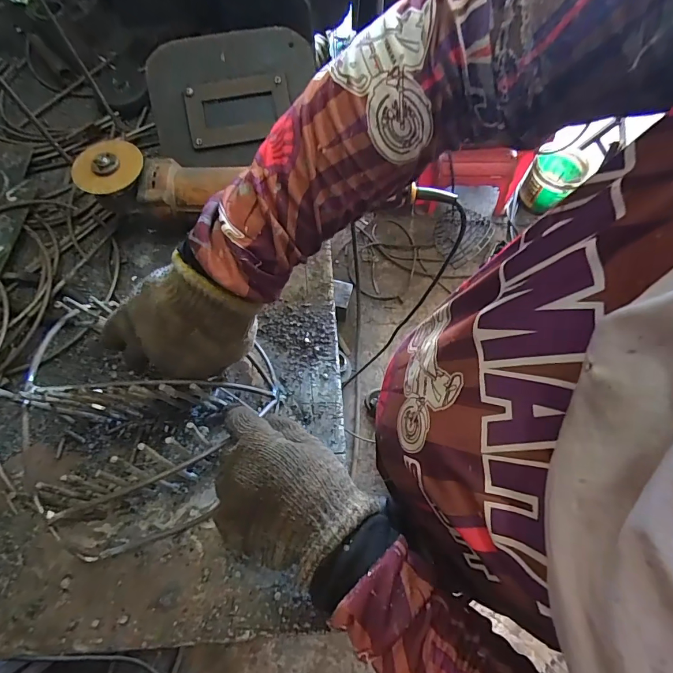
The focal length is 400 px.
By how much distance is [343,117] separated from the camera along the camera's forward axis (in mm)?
234

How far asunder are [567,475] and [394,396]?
7.00 inches

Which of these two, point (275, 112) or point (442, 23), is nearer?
point (442, 23)

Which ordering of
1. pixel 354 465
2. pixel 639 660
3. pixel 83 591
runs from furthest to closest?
1. pixel 354 465
2. pixel 83 591
3. pixel 639 660

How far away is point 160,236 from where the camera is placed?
0.51m

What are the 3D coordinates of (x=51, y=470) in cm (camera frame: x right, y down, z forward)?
(-28.2, 13.2, 39.7)

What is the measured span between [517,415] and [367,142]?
0.18 meters

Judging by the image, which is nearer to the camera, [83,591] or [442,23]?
[442,23]

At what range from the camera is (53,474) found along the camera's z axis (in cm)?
39.4

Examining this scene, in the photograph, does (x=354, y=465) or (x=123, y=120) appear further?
(x=354, y=465)

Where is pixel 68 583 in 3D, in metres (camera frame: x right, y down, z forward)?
(-0.236, 0.218, 0.354)

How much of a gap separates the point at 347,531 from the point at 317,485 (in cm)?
3.8

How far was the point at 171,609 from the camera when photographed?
1.121 feet

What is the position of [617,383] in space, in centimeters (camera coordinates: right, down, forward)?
(11.2, 1.9, 16.1)

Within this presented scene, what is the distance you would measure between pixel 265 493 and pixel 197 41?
0.55 meters

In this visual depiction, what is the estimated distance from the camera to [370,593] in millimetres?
267

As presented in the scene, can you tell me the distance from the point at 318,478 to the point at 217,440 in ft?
0.47

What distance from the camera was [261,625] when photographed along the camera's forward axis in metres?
0.33

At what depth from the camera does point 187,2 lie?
541 mm

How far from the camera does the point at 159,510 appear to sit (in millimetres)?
379

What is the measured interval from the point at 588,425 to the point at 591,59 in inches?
6.47

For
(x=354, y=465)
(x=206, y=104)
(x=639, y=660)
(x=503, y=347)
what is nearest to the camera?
(x=639, y=660)

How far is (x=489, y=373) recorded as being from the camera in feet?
0.84
